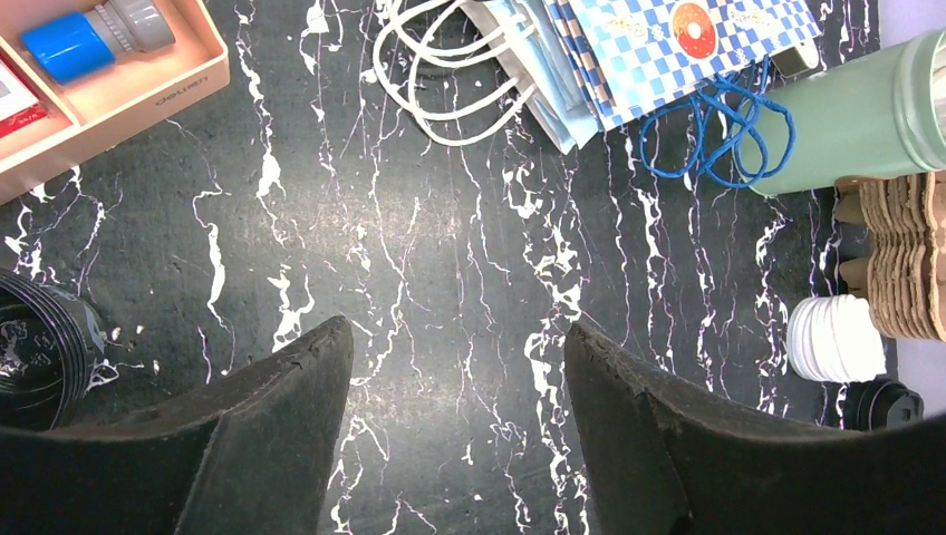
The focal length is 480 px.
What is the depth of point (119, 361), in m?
0.275
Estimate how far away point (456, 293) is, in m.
0.361
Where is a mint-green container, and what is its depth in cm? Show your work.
Pixel: (861, 110)
Opposite edges: (842, 65), (858, 174)
Apparent span = sqrt((858 - 842)^2 + (174 - 65)^2) = 110 px
Physical span: about 9.3 cm
Distance = focal length * physical span / apparent span = 480 * 9.3 / 110 = 40.6 cm
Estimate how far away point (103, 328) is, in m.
0.267
